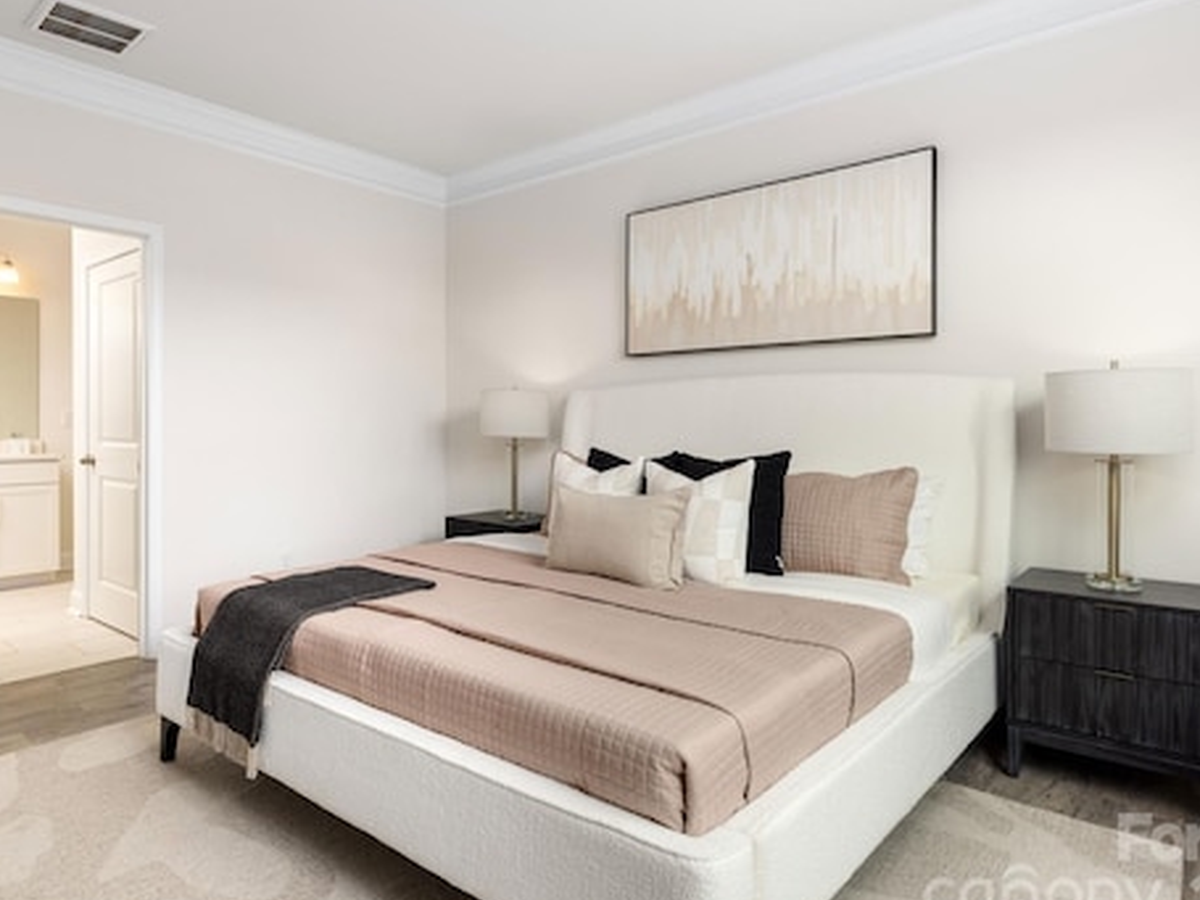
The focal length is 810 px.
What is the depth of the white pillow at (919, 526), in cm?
288.5
